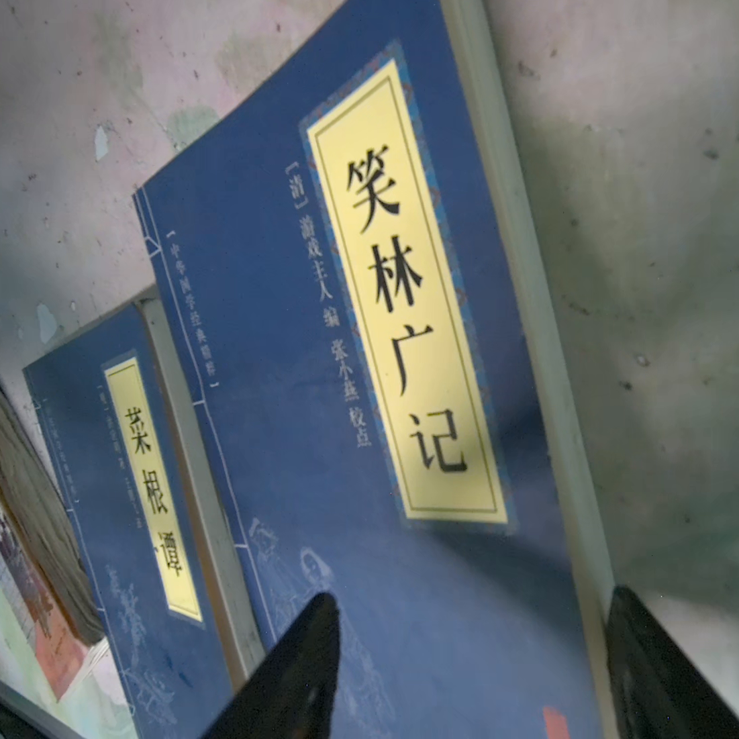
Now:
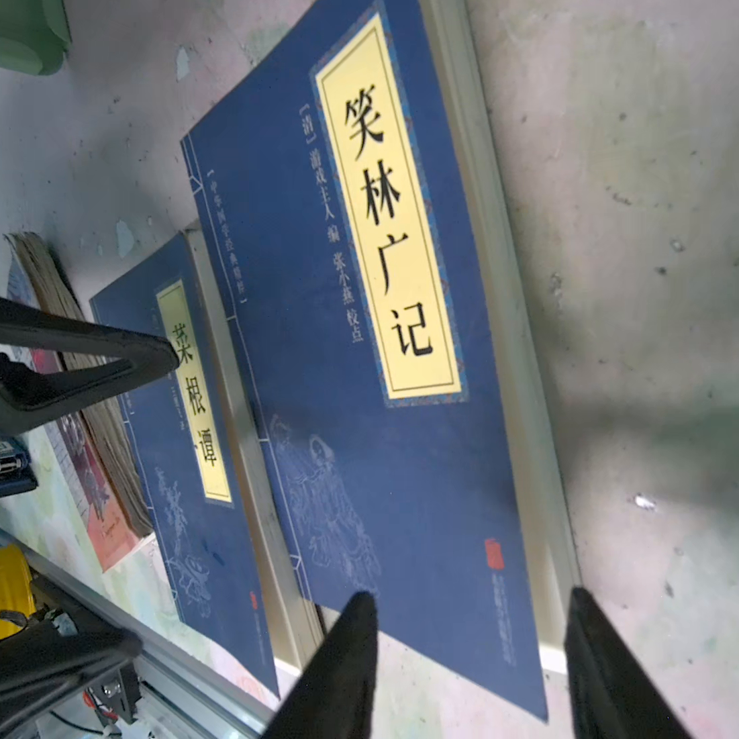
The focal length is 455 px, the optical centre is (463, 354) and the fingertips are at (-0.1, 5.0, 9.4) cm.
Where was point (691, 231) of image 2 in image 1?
[655, 345]
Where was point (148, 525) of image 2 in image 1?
[97, 630]
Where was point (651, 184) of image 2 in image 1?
[609, 295]
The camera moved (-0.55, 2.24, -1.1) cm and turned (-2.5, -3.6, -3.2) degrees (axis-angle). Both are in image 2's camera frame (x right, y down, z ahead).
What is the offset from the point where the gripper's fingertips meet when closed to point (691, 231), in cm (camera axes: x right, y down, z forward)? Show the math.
Match in image 1: (655, 345)
Lens distortion: small
With the camera's turn undone = (655, 345) rotated by (2.5, 3.6, 3.2) degrees = (691, 336)
Disparity in y = 336 - 231 = 105 px
Pixels from centre = 336 - 354 = -18 px
Depth = (focal length × move down - pixels from centre × move ahead) / disparity = (455 × 2.24 - (-18) × (-1.1)) / 105 = (1019.2 - 19.8) / 105 = 999.4 / 105 = 9.5 cm
Right of the camera ≈ 4.8 cm
Down from the camera ≈ -2.4 cm
Offset = (right, down, depth) - fingertips = (4.8, -2.4, 9.5) - (-0.1, 5.0, 9.4) = (4.9, -7.4, 0.1) cm
Would the fingertips close on that exact spot? no
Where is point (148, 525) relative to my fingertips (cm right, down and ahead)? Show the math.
Match in image 1: (97, 630)
Lens distortion: small, but non-square pixels can throw off triangulation
Depth by eye ≈ 26.4 cm
Right of the camera ≈ -18.4 cm
Down from the camera ≈ 9.3 cm
Offset = (right, down, depth) - fingertips = (-18.4, 9.3, 26.4) - (-0.1, 5.0, 9.4) = (-18.3, 4.3, 17.0) cm
Would the fingertips close on that exact spot? no
